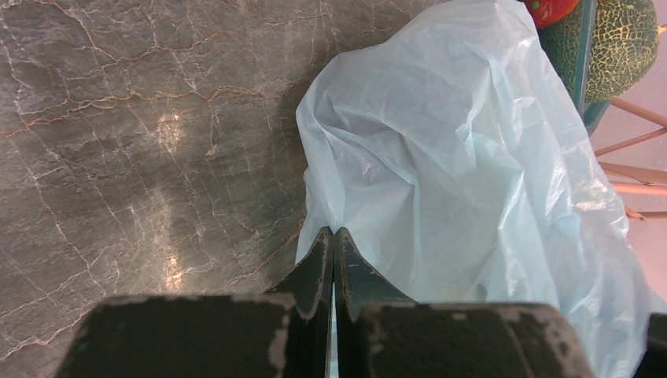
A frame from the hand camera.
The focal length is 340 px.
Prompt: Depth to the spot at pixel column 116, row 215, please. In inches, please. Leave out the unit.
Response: 6.0

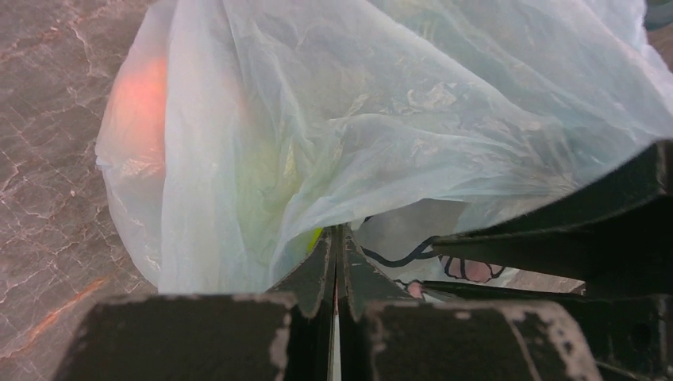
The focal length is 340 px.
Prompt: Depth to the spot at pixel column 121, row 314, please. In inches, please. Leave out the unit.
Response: 1.3

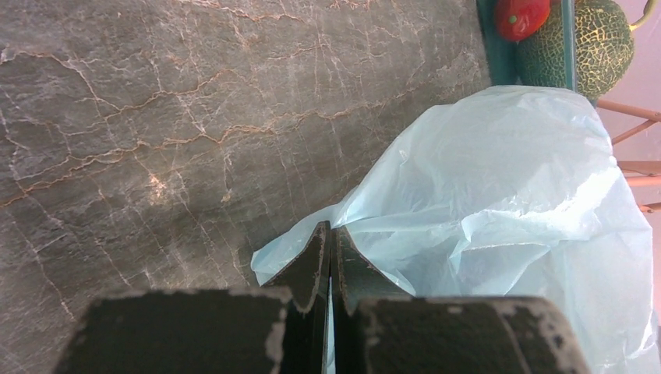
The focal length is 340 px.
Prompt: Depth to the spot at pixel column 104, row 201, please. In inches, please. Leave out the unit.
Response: 4.8

